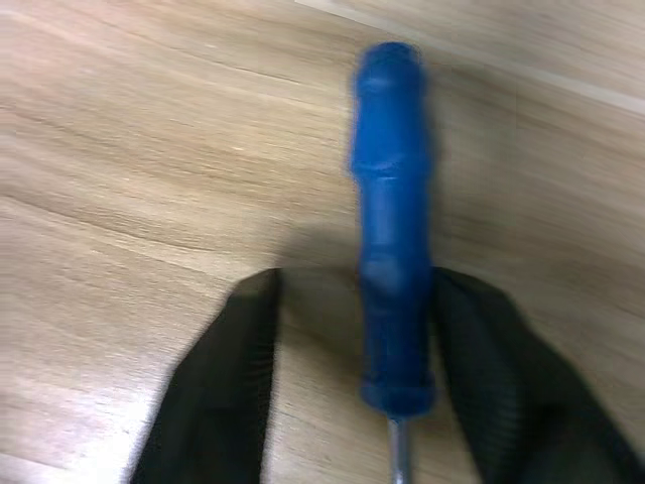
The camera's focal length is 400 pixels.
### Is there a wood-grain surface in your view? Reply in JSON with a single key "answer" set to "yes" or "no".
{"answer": "yes"}

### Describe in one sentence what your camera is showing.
A tool with a blue handle and a thin metal shaft lies on a light wood-grain surface, between two dark gripper fingers.

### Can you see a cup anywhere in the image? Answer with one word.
No

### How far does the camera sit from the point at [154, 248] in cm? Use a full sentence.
The camera's distance to the point at [154, 248] comes out to 10.3 cm.

